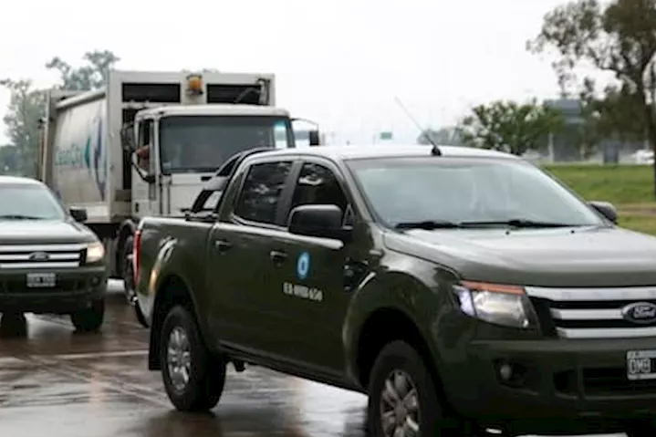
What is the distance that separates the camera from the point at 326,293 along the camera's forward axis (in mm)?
9532

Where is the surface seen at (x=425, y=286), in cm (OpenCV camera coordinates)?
(51, 36, 855)

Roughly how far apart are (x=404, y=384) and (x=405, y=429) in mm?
242

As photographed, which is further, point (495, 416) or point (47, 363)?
point (47, 363)

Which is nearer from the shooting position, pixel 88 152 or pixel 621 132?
pixel 88 152

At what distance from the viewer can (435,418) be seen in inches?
333

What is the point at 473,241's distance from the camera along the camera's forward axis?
348 inches

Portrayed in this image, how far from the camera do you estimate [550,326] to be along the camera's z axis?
8.24 metres

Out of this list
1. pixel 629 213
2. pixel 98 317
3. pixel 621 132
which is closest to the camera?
pixel 98 317

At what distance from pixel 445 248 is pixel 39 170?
73.7 ft

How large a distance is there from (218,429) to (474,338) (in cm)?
310

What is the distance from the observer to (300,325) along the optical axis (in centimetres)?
984

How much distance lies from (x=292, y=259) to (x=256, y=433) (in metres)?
1.40

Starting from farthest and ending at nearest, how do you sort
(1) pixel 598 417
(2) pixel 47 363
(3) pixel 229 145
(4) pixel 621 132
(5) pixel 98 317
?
(4) pixel 621 132 > (3) pixel 229 145 > (5) pixel 98 317 > (2) pixel 47 363 > (1) pixel 598 417

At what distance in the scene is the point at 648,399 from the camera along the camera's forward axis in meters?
8.27

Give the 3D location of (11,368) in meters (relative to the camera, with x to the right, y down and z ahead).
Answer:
(-2.89, 1.37, 14.63)

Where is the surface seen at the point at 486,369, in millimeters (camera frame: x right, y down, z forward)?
(795, 760, 8180)

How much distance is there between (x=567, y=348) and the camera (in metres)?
8.17

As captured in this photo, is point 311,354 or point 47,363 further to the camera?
point 47,363

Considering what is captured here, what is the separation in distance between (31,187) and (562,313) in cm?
1244

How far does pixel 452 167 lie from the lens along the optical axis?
10061mm

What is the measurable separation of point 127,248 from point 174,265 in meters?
12.5

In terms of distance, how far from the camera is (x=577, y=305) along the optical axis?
8284mm
